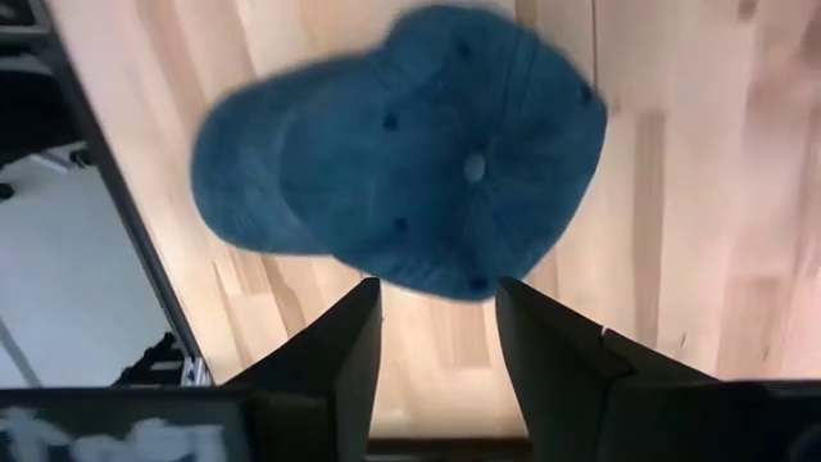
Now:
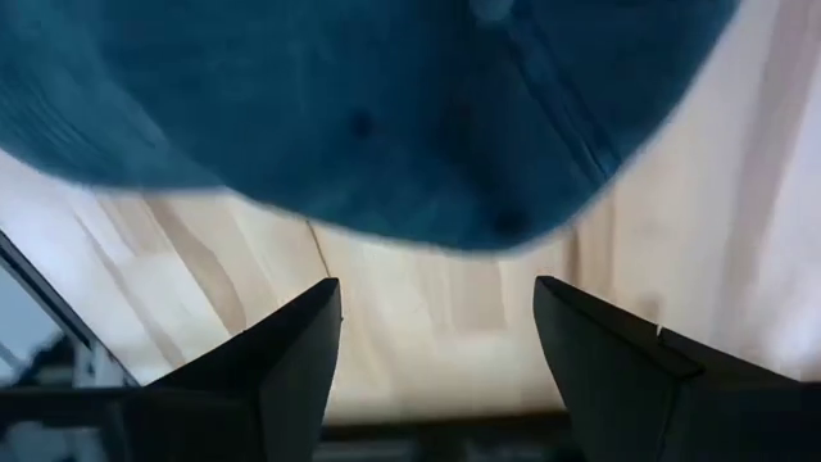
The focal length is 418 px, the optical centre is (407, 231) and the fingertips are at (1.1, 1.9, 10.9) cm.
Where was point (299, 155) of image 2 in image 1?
[369, 240]
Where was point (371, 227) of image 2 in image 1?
[402, 282]
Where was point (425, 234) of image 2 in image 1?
[433, 288]
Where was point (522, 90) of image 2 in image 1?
[488, 214]
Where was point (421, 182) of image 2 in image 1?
[432, 258]
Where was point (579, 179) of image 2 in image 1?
[514, 261]
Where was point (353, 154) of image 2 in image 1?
[396, 239]
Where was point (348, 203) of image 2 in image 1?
[390, 266]
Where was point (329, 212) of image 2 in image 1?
[379, 271]
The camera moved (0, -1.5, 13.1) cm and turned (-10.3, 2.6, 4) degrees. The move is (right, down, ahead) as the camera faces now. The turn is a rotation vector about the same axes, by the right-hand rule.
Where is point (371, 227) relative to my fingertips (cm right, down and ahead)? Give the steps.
Same point in image 1: (402, 282)
Lens distortion: small, but there's too little parallax to triangulate reliably
Depth by eye ≈ 19.2 cm
Right of the camera = (x - centre x) · depth / focal length = (371 - 407) · 19.2 / 418 = -1.7 cm
Down from the camera = (y - centre y) · depth / focal length = (227 - 231) · 19.2 / 418 = -0.2 cm
Offset = (right, down, depth) - fingertips = (-1.7, -0.2, 19.2) - (1.1, 1.9, 10.9) = (-2.8, -2.1, 8.3) cm
Between the fingers? no
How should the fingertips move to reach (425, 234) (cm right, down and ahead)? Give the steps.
Same point in image 1: (433, 288)
Lens distortion: small, but there's too little parallax to triangulate reliably
Depth by eye ≈ 18.8 cm
Right of the camera = (x - centre x) · depth / focal length = (425 - 407) · 18.8 / 418 = 0.8 cm
Down from the camera = (y - centre y) · depth / focal length = (234 - 231) · 18.8 / 418 = 0.1 cm
Offset = (right, down, depth) - fingertips = (0.8, 0.1, 18.8) - (1.1, 1.9, 10.9) = (-0.3, -1.8, 7.9) cm
Between the fingers? no
